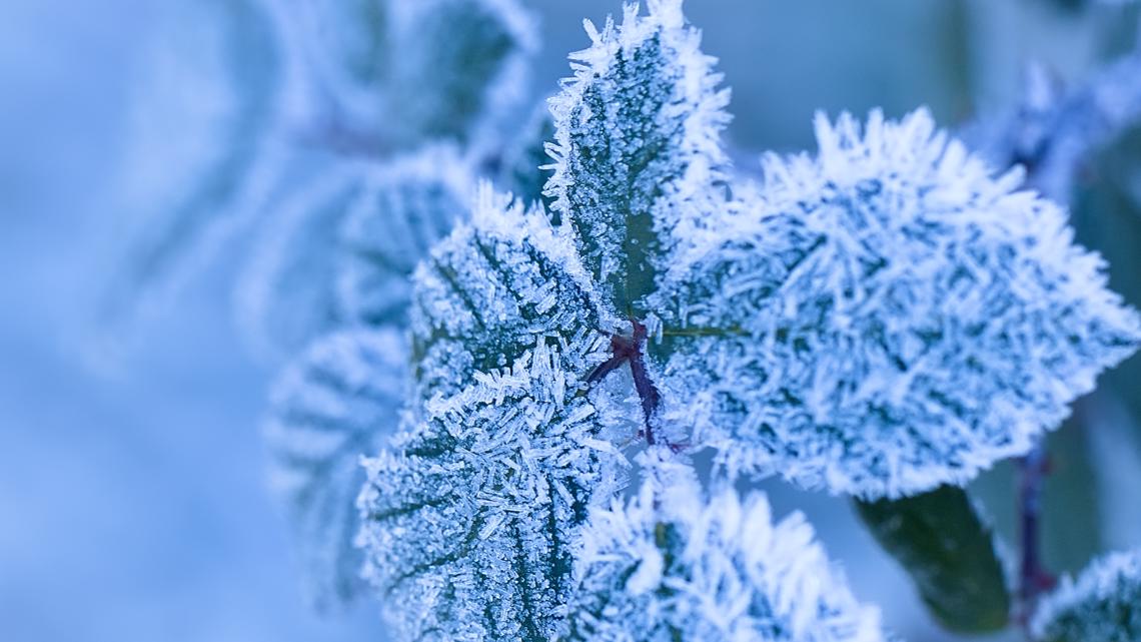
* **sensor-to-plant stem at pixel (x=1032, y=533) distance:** 12 centimeters
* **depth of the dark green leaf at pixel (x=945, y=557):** 11 centimeters
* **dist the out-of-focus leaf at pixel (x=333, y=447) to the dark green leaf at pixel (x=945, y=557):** 5 centimeters
